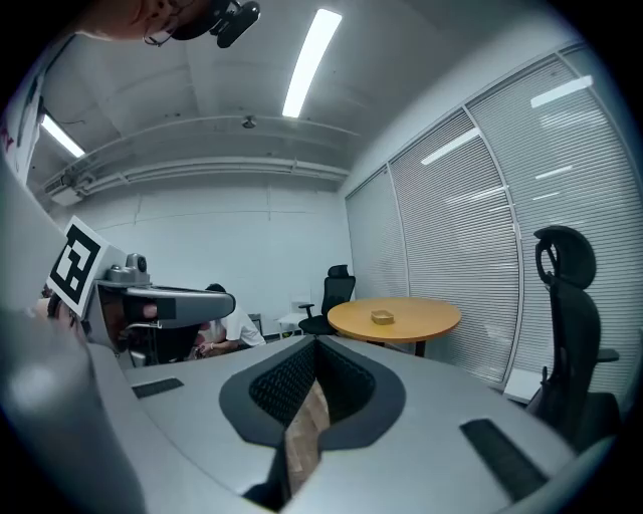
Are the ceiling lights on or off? On
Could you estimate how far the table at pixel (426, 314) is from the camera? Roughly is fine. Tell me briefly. I'd estimate 0.8 m.
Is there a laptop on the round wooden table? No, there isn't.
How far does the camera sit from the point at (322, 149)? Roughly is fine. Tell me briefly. The depth is 2.3 m.
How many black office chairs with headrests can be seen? There are two black office chairs with headrests.
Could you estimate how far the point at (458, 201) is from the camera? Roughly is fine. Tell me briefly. 0.9 m.
